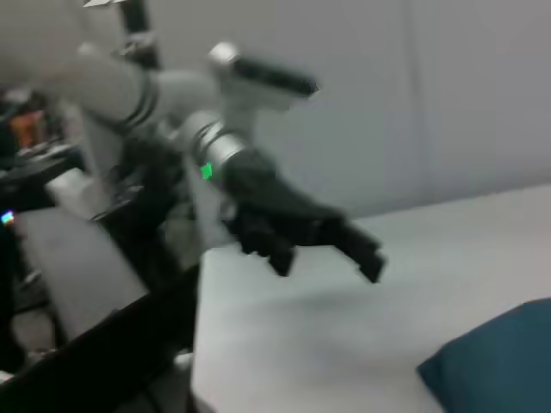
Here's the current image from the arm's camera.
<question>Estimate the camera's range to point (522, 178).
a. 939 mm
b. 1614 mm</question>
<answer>a</answer>
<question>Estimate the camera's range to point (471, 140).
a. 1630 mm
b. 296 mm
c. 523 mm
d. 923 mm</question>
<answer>d</answer>
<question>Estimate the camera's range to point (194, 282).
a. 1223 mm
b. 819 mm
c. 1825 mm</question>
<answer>b</answer>
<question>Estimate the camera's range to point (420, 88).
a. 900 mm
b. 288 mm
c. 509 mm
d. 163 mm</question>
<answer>a</answer>
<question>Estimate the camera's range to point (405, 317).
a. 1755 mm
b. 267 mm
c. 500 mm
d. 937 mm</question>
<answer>c</answer>
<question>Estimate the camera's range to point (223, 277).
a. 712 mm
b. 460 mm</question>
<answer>a</answer>
